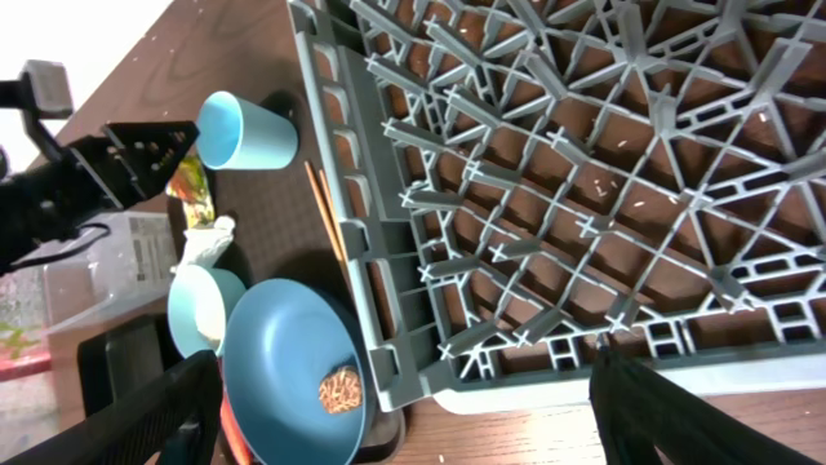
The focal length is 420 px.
### Ignoring the half of the frame that the light blue cup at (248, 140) is in, which half remains to look at, left or right?
[a] left [b] right
[b] right

### Should a rope on the light blue cup be pulled leftwards to centre it in the frame?
[a] no [b] yes
[a] no

